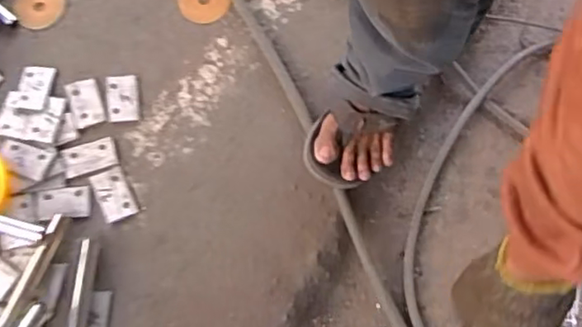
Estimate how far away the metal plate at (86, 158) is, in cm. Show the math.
Endpoints: (63, 165), (117, 151)
Physical size ≈ 7.5 cm
Size in the image = √((117 − 63)² + (165 − 151)²) = 56 px
Focal length ≈ 610 px
Distance = focal length × physical size / size in the image = 610 × 7.5 / 56 = 81.7 cm
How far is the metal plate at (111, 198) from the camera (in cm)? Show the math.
Endpoints: (103, 171), (124, 221)
Physical size ≈ 7.0 cm
Size in the image = √((124 − 103)² + (221 − 171)²) = 54 px
Distance = focal length × physical size / size in the image = 610 × 7.0 / 54 = 79.1 cm
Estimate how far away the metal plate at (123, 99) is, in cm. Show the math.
Endpoints: (123, 75), (123, 122)
Physical size ≈ 6.6 cm
Size in the image = 122 − 75 = 47 px
Distance = focal length × physical size / size in the image = 610 × 6.6 / 47 = 85.7 cm
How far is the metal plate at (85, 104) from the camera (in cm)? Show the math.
Endpoints: (79, 80), (92, 126)
Physical size ≈ 6.7 cm
Size in the image = √((92 − 79)² + (126 − 80)²) = 48 px
Distance = focal length × physical size / size in the image = 610 × 6.7 / 48 = 85.1 cm
